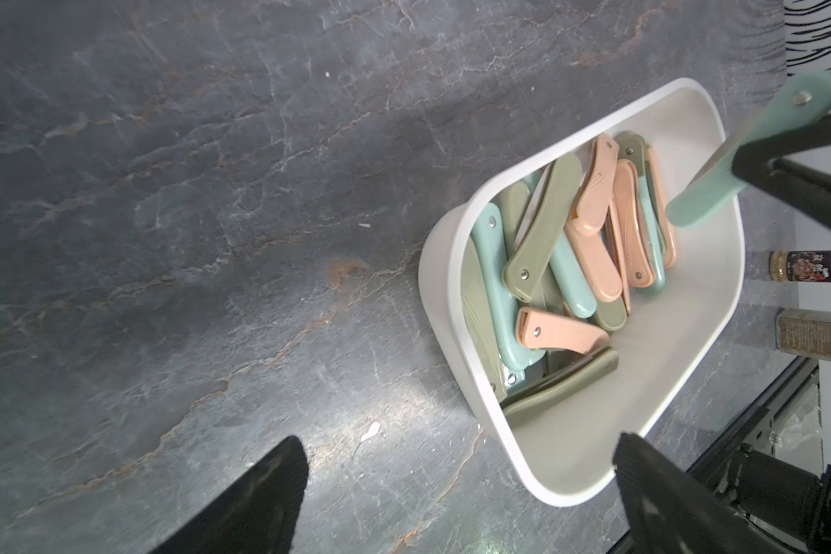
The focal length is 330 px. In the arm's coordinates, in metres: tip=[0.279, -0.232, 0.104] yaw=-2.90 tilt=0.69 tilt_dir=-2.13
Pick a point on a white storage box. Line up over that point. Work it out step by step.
White storage box: at (558, 448)
Spot straight below the gripper: (367, 362)
Gap right in the picture ≈ 0.100 m
Gap up in the picture ≈ -0.051 m
Picture right, in the arm's axes = (cos(yaw), sin(yaw)) = (cos(-2.90), sin(-2.90)) = (-0.971, -0.239)
Picture up, in the arm's axes = (-sin(yaw), cos(yaw)) = (0.239, -0.971)
Move = gap right * picture right + gap up * picture up = 0.100 * (-0.971, -0.239) + (-0.051) * (0.239, -0.971) = (-0.109, 0.026) m
New position = tip + move = (0.279, -0.232) + (-0.109, 0.026) = (0.170, -0.206) m
Length of the move = sqrt((-0.109)^2 + 0.026^2) = 0.112 m
Lined up before the move (within 0.02 m)? 0.112 >= 0.02, so no
